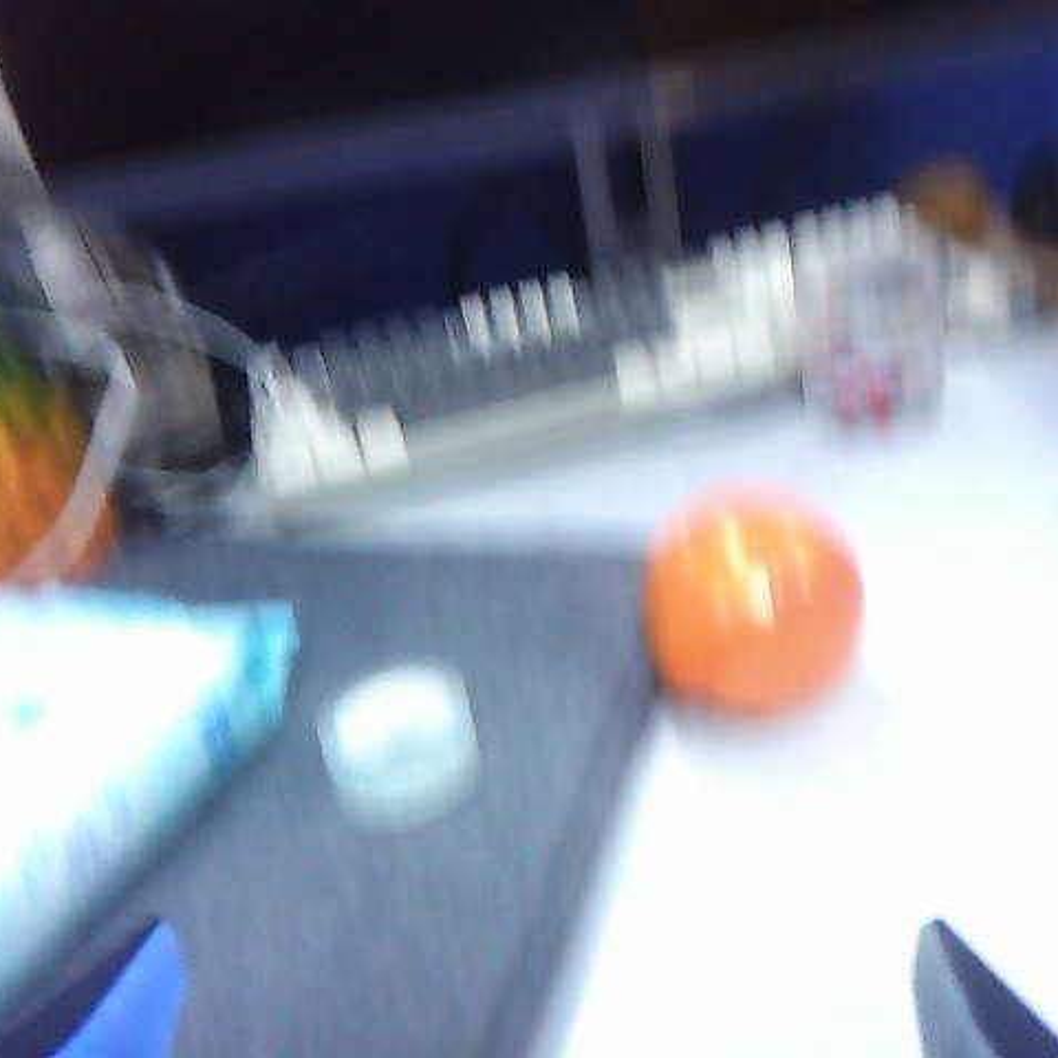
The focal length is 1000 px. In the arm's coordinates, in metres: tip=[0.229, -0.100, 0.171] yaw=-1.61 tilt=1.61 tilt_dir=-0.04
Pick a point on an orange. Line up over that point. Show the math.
Orange: pixel (754, 605)
Going straight down, the gripper lands: below the picture
Gap right in the picture ≈ 0.026 m
Gap up in the picture ≈ 0.196 m
Picture right, in the arm's axes = (cos(yaw), sin(yaw)) = (cos(-1.61), sin(-1.61)) = (-0.039, -0.999)
Picture up, in the arm's axes = (-sin(yaw), cos(yaw)) = (0.999, -0.039)
Move = gap right × picture right + gap up × picture up = 0.026 × (-0.039, -0.999) + 0.196 × (0.999, -0.039) = (0.195, -0.034) m
New position = tip + move = (0.229, -0.100) + (0.195, -0.034) = (0.424, -0.134) m
Length of the move = √(0.195² + (-0.034)²) = 0.198 m
Already lined up (within 0.02 m)? 0.198 ≥ 0.02, so no
